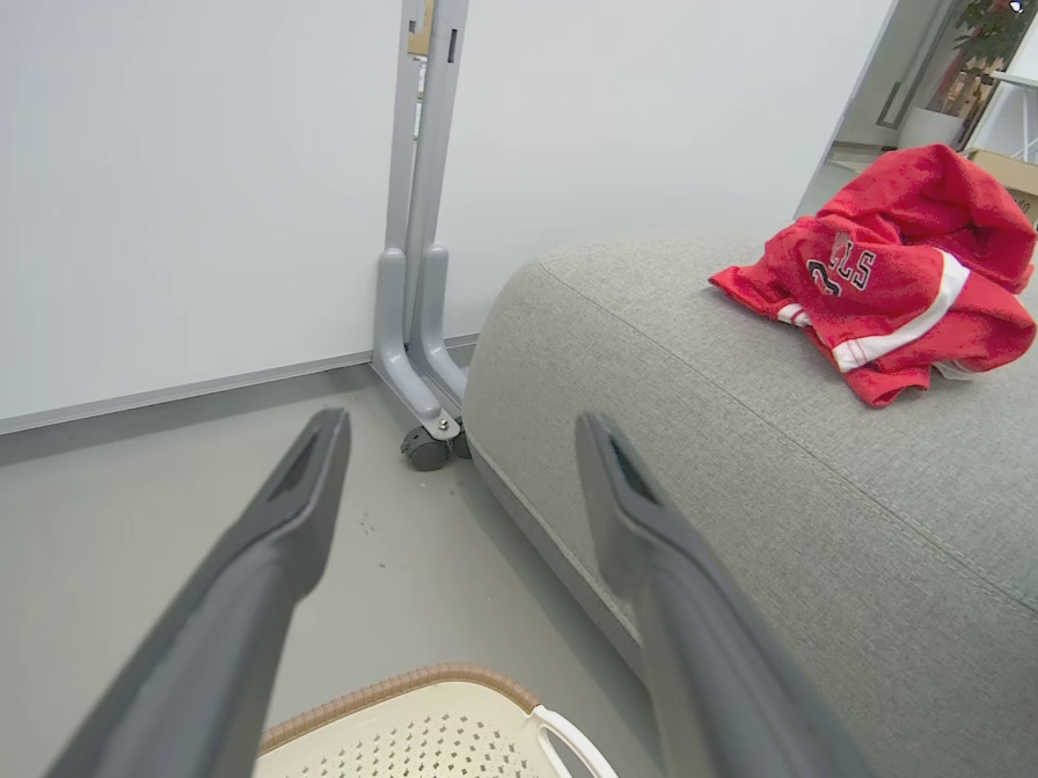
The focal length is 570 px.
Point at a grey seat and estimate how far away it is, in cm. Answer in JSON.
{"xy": [952, 551], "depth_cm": 30.2}
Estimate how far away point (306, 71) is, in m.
0.589
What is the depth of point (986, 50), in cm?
362.1
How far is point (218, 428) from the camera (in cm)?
76.3
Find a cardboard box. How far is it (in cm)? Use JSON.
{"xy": [1030, 181], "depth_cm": 236.6}
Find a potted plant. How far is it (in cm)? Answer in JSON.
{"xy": [958, 85], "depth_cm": 387.0}
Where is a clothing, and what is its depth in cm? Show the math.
Pixel: (896, 273)
Edges: (822, 348), (1019, 207)
Span in the image = √((1019 - 822)² + (348 - 207)²) = 242 px
True span ≈ 15.2 cm
Distance = focal length × true span / span in the image = 570 × 15.2 / 242 = 35.8 cm
